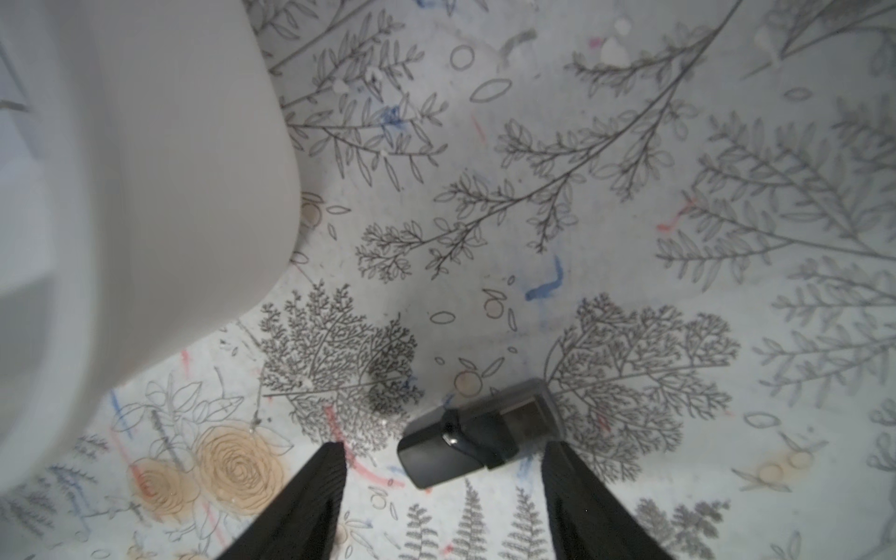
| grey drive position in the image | (477, 429) |
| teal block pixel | Not found. |
